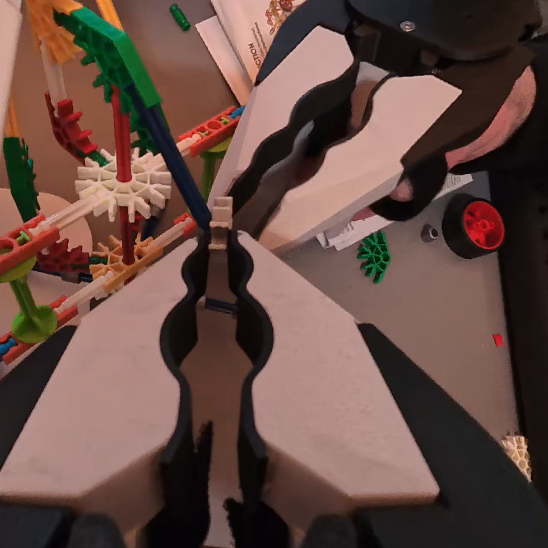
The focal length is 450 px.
Is it the loose green connector @ x=374, y=256 or the dark blue rod @ x=181, y=166 that's farther from the camera? Tell me briefly.
That's the loose green connector.
Estimate how far from the lens the red hub @ x=474, y=227 is. (in millimetres) A rough figure will do. Tell me briefly.
I'd estimate 360 millimetres.
What's the range from the camera to the colourful rod-and-connector model @ x=124, y=183, in millimetres? A rough figure will do. Tell me briefly.
Somewhere near 170 millimetres.
Distance of the point at x=179, y=411 from the lens, in millimetres? A rough figure will do. Tell me briefly.
The point at x=179, y=411 sits about 73 millimetres away.
Between the point at x=529, y=78 and the small grey connector @ x=221, y=212, which is at greater depth? Tell me briefly.
Farther: the point at x=529, y=78
Could you estimate how far the point at x=114, y=33 is from the camera, in millimetres? A rough figure will do. Tell me briefly.
I'd say 125 millimetres.
Work out how far the point at x=19, y=469 is from the camera's viewpoint. (in millimetres) A rough figure will do. Tell me briefly.
I'd estimate 61 millimetres.
What is the depth value of the point at x=152, y=221, in millimetres? A rough figure will do. Tell me briefly.
Estimated at 262 millimetres.
